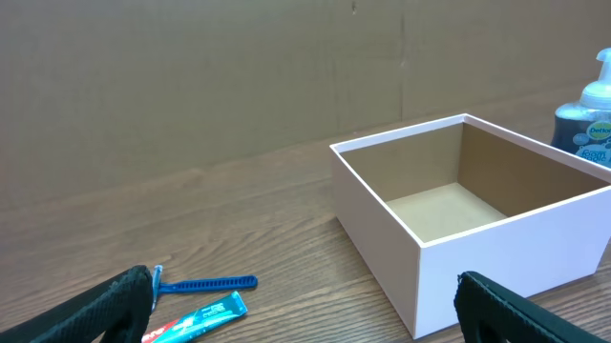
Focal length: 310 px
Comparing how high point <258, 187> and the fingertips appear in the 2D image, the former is higher.
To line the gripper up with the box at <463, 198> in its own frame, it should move 21cm right and 14cm down.
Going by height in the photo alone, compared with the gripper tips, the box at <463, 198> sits higher.
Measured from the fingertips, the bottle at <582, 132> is 43cm away.
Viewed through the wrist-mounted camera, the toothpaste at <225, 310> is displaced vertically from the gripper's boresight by 17cm down.
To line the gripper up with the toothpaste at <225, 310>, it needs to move 8cm left.
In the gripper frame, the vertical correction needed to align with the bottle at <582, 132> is 5cm down.
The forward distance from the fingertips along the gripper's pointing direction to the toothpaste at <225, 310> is 13cm.
